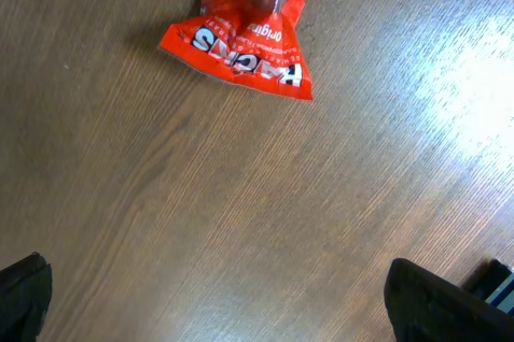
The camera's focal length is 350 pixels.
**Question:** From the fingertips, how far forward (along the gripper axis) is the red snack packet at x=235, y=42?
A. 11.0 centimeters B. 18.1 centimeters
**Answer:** B

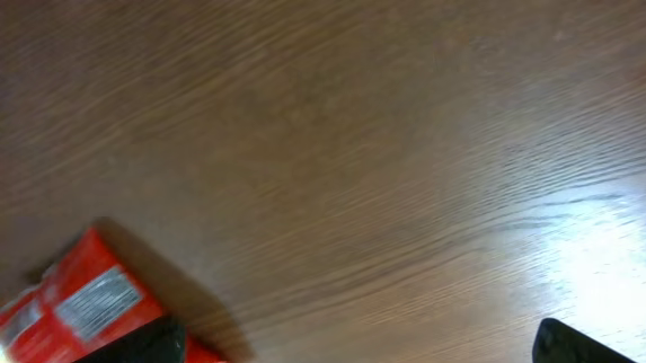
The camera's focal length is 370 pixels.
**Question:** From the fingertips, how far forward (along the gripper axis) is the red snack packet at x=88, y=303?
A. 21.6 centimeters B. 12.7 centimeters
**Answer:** B

